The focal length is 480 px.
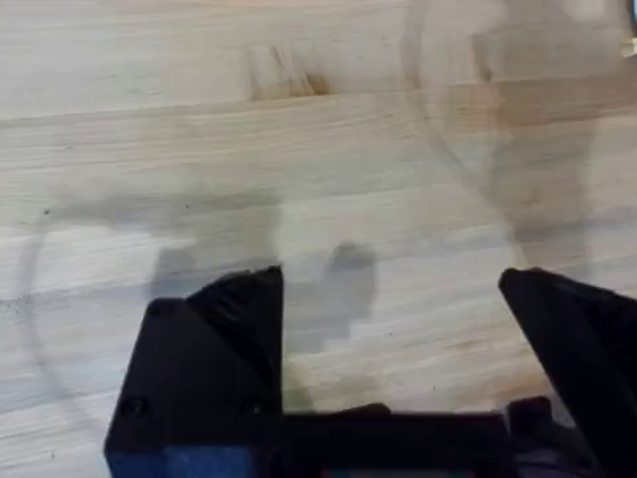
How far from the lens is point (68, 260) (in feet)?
1.24

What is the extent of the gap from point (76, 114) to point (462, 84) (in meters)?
0.35

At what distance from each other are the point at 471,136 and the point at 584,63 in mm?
150

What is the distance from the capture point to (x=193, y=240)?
0.41 metres

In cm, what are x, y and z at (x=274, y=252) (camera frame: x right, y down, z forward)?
(-4.0, 1.2, 42.6)

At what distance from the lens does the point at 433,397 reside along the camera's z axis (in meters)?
0.47

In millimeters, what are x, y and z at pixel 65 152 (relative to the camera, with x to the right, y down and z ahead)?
(-203, -70, 375)

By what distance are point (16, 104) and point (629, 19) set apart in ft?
1.95

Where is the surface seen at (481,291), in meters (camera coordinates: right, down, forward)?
(0.158, 0.051, 0.486)

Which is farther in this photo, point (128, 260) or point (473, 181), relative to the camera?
point (473, 181)

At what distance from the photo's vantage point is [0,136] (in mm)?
361

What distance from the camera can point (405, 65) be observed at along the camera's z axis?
1.501 feet

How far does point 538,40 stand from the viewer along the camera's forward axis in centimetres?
49.7

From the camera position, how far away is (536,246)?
503mm

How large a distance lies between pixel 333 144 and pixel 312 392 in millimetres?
226

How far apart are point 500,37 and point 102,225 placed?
410mm

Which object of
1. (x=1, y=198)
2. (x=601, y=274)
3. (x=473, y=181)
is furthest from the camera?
(x=601, y=274)

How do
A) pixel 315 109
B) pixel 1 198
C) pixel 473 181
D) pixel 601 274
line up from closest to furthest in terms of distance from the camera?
pixel 1 198 → pixel 315 109 → pixel 473 181 → pixel 601 274

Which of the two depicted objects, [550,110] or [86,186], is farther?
[550,110]

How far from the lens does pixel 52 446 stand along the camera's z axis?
377mm

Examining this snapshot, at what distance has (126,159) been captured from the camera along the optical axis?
1.274ft

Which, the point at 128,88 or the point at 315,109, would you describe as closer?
the point at 128,88

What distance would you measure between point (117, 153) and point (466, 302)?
13.72 inches
